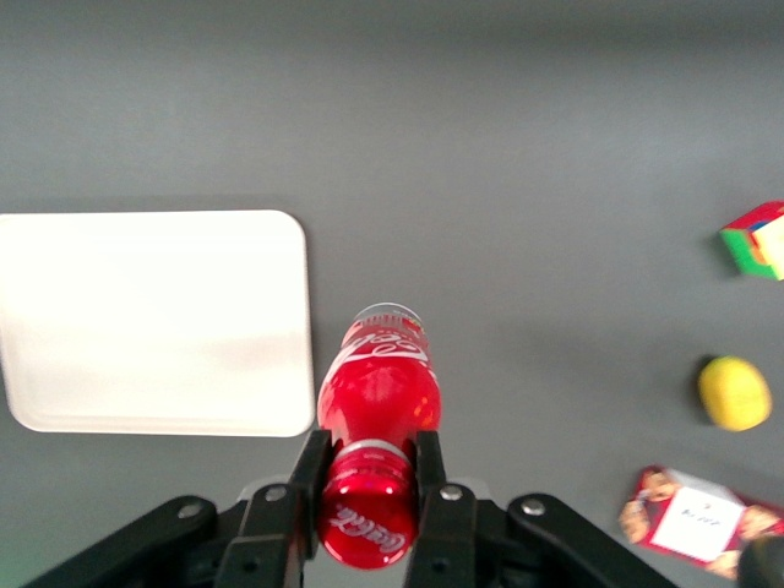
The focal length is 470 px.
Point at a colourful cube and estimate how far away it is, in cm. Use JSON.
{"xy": [752, 238], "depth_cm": 45.0}
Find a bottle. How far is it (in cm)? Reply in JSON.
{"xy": [380, 397], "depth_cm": 15.9}
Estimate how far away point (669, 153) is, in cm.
48.5
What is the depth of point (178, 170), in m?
0.51
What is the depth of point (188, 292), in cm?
53.4
